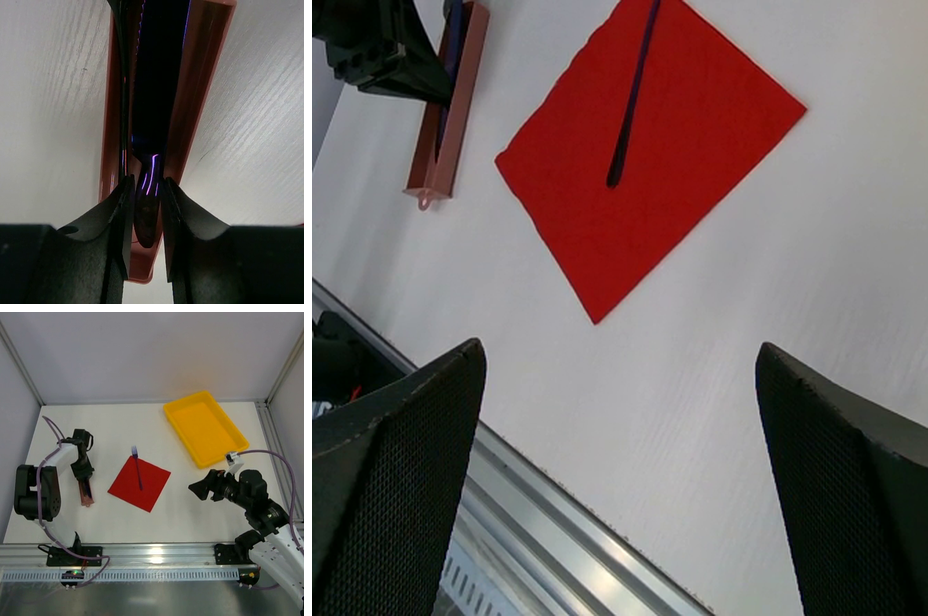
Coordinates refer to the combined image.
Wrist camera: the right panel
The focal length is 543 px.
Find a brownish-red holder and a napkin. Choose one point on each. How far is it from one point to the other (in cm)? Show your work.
Brownish-red holder: at (445, 105), depth: about 53.2 cm
Napkin: at (697, 147), depth: about 36.4 cm
Gap in the image plane: about 24.2 cm
Depth gap = 53.2 - 36.4 = 16.8 cm
Distance = sqrt(gap in the image plane^2 + depth gap^2) = sqrt(24.2^2 + 16.8^2) = 29.5 cm
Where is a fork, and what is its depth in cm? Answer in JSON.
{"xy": [636, 78], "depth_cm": 40.6}
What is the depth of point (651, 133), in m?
0.390
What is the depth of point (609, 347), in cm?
37.9
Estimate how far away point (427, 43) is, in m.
0.490
